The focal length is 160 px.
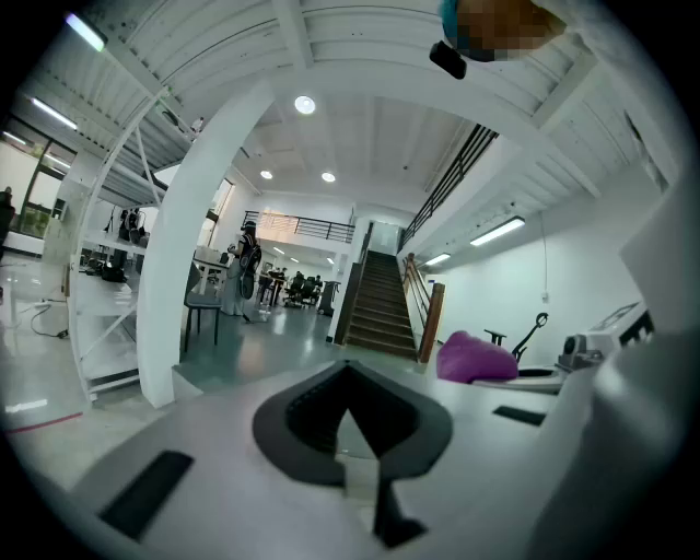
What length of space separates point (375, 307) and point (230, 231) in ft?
23.981

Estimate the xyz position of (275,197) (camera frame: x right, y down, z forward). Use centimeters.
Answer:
(-362.1, -412.0, 732.0)

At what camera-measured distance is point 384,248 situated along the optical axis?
7.346 meters

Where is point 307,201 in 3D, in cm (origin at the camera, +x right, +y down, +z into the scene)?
(-188.3, -369.2, 722.6)

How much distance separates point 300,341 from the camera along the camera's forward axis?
2.163 m

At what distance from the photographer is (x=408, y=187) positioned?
6467mm

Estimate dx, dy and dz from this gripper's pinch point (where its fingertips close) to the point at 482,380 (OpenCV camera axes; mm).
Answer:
(115, 38, 2)

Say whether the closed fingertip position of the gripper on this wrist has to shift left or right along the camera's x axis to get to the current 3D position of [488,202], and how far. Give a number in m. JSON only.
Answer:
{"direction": "right", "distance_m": 2.091}

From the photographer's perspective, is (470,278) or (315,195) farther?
(315,195)

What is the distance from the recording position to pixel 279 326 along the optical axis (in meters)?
2.609

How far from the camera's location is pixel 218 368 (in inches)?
38.61

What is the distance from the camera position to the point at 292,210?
717.2 centimetres

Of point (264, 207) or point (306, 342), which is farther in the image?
point (264, 207)

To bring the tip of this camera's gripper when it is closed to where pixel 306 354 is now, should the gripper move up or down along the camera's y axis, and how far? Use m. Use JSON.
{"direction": "down", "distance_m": 0.818}

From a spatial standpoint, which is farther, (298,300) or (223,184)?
(223,184)

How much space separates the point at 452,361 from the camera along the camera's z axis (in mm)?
144

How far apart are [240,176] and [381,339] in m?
8.766

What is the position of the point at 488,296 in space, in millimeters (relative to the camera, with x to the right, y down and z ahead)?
(2648, 320, 2553)

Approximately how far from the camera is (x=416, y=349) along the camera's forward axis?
97.08 inches

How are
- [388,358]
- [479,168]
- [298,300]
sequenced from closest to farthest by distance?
[479,168] < [388,358] < [298,300]

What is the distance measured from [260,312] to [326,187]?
6.169 m

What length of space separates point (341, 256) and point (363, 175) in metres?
3.637

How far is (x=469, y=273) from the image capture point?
3303mm

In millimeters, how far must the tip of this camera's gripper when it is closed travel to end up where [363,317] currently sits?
2983

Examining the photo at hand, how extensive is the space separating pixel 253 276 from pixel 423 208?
4.520 m

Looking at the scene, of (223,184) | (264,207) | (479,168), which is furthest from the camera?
(264,207)

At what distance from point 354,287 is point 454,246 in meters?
3.010
